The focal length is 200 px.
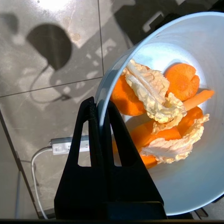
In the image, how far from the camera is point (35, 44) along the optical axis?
0.59m

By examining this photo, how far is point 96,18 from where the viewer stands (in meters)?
0.62

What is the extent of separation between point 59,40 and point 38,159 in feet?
1.54

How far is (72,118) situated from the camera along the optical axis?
29.73 inches

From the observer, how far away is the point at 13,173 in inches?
22.62

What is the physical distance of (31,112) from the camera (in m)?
0.68

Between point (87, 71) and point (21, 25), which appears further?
point (87, 71)

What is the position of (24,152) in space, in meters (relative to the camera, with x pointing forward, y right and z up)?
(0.742, -0.343, -0.158)

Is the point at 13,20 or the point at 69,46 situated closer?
the point at 13,20

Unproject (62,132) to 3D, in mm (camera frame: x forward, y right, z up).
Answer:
(761, -193, -78)

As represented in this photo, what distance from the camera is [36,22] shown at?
56.6 centimetres

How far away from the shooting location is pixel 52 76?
2.136 feet

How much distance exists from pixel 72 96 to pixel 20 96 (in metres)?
0.18

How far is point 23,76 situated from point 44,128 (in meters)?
0.21

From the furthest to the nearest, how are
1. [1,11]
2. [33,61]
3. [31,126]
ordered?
1. [31,126]
2. [33,61]
3. [1,11]

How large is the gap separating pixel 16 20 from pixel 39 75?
173 mm

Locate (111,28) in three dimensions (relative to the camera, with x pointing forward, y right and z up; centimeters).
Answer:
(65.4, -0.4, 26.7)

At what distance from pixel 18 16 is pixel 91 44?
0.763ft

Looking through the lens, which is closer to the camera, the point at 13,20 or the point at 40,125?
the point at 13,20

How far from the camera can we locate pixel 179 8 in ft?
2.30

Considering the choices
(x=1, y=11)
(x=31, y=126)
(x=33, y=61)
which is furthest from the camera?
(x=31, y=126)

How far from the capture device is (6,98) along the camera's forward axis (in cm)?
62.8

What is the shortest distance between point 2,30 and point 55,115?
0.33m
